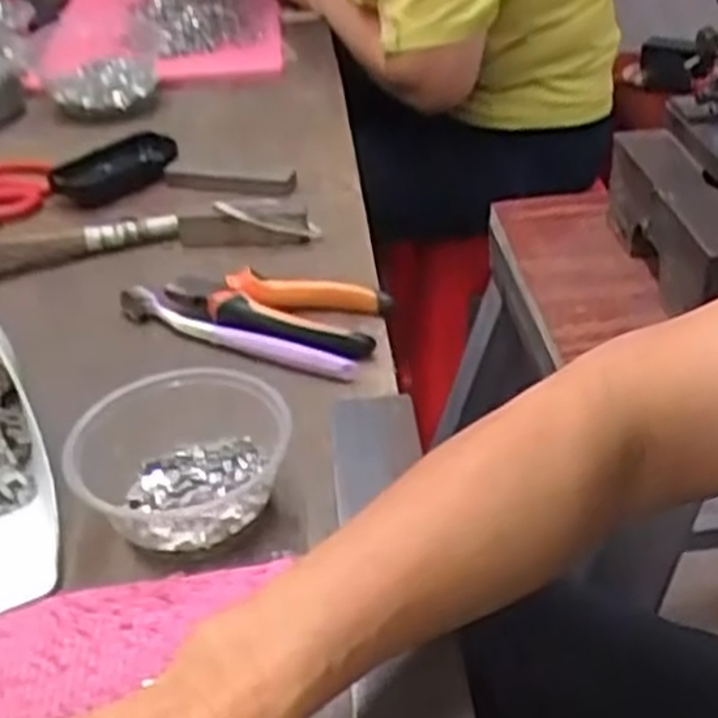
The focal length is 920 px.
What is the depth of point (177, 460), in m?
0.45
